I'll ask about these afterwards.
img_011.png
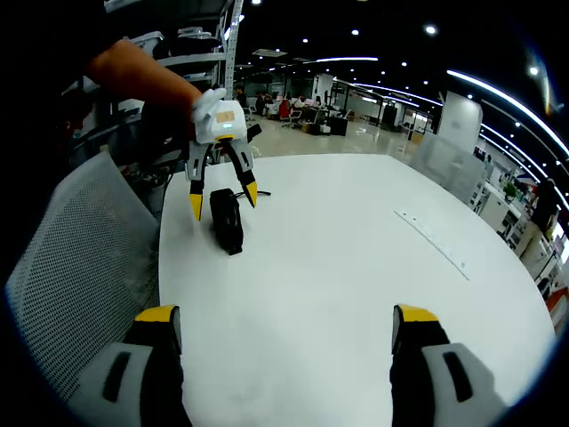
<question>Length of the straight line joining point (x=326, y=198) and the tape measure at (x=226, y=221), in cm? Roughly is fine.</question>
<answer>28 cm.</answer>
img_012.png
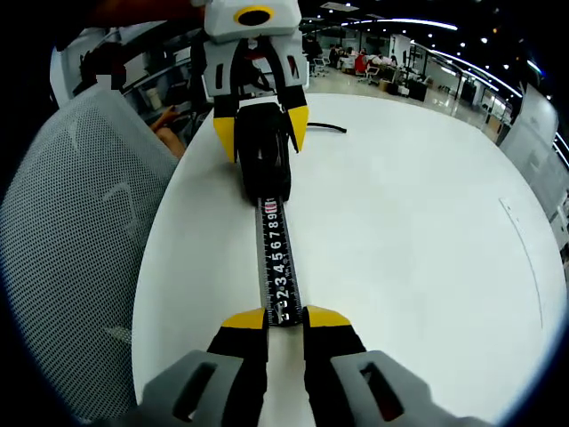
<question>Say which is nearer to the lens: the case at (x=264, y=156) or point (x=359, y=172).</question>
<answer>The case at (x=264, y=156).</answer>
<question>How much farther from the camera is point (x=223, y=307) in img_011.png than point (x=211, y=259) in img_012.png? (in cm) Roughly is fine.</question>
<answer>8 cm.</answer>
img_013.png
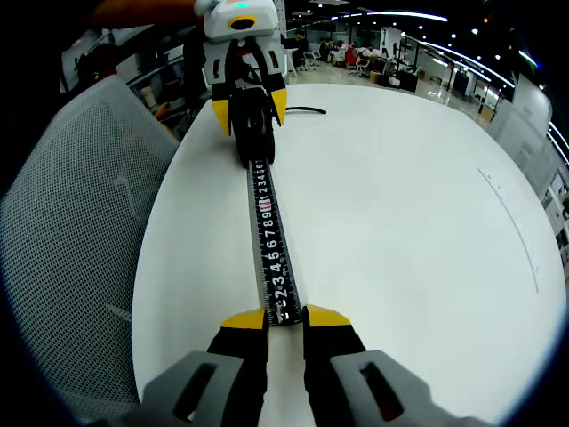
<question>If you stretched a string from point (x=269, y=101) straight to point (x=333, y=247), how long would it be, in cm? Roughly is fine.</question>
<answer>18 cm.</answer>
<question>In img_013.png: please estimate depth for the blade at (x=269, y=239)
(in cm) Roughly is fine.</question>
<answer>15 cm.</answer>
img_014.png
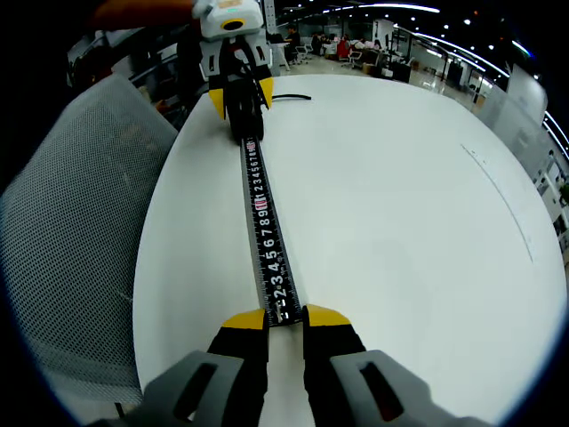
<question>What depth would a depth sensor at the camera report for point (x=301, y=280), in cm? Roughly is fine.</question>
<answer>14 cm.</answer>
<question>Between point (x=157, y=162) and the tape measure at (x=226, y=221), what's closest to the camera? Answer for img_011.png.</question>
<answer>The tape measure at (x=226, y=221).</answer>
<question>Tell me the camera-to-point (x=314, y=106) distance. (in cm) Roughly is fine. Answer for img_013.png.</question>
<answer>34 cm.</answer>
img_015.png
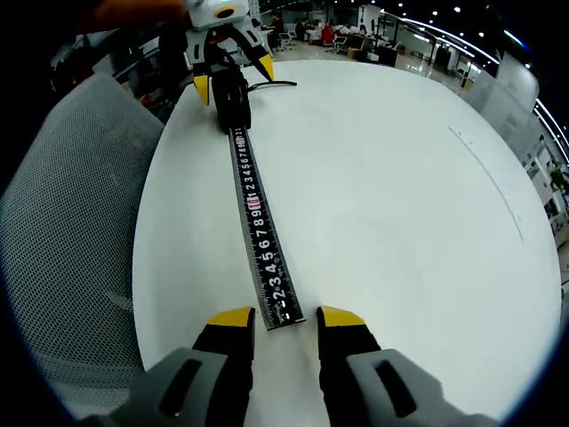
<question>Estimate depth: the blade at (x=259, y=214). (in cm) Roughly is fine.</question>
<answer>16 cm.</answer>
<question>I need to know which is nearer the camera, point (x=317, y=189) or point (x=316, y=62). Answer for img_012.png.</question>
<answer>Point (x=317, y=189).</answer>
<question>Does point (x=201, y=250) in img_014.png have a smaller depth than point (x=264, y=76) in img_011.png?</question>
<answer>Yes.</answer>
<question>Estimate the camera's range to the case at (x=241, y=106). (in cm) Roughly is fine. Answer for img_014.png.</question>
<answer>20 cm.</answer>
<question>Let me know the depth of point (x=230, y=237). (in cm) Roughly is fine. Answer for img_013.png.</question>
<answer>17 cm.</answer>
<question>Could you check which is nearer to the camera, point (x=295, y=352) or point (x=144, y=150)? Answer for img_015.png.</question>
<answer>Point (x=295, y=352).</answer>
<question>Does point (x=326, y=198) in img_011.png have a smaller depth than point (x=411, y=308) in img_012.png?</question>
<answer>No.</answer>
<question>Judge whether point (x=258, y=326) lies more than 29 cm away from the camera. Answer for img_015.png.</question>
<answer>No.</answer>
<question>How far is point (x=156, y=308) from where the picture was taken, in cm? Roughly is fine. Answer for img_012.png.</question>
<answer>12 cm.</answer>
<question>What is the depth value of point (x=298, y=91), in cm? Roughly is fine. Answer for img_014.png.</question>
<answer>37 cm.</answer>
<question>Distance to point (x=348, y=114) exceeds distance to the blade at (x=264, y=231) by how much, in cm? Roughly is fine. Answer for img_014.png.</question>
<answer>14 cm.</answer>
